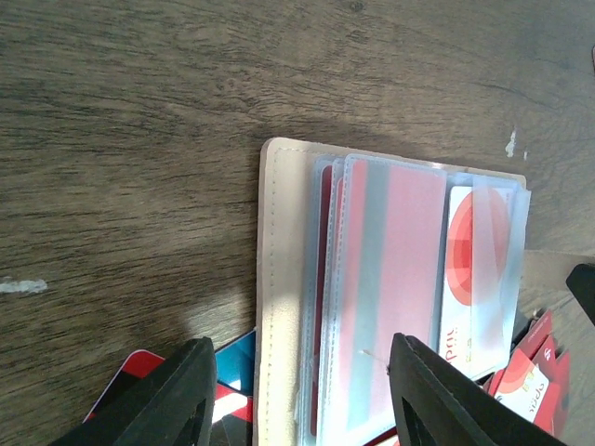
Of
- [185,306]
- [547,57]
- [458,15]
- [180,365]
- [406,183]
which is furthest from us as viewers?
[547,57]

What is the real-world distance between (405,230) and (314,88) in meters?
0.056

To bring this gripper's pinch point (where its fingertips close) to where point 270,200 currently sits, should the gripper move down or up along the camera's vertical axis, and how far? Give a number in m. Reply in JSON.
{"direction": "up", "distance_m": 0.042}

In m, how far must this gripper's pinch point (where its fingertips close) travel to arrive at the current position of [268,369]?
0.018

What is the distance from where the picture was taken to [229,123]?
0.100 metres

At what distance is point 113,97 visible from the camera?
3.27 inches

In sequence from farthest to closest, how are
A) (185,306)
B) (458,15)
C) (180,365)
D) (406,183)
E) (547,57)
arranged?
(547,57), (458,15), (406,183), (185,306), (180,365)

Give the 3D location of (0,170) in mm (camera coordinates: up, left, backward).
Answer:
(11, 61, -73)

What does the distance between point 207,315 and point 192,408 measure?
0.088ft

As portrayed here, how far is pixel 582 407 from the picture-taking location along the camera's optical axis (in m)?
0.300

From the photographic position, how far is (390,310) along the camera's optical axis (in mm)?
125

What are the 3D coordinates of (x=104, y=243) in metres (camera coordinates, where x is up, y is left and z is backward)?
(-0.004, 0.046, -0.085)

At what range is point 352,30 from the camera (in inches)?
4.74

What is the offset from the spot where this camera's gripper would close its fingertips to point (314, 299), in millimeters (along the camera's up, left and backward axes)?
(12, -3, -16)

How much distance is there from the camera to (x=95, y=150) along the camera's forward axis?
8.2cm

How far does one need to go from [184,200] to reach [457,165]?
0.121m

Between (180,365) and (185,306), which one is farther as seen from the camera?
(185,306)

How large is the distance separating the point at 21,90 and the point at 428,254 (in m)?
0.127

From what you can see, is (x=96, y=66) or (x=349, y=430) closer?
(x=96, y=66)

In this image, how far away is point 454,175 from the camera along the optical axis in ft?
0.480

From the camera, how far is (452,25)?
0.150 m

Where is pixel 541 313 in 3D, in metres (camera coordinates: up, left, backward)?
(-0.057, -0.156, -0.234)

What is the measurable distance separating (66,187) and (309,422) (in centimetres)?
9.5

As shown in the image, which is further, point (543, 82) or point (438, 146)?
point (543, 82)

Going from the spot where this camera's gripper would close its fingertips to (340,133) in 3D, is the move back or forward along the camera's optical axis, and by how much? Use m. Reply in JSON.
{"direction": "forward", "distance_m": 0.027}

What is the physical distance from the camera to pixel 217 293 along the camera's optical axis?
0.103 m

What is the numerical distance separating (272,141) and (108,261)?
53 millimetres
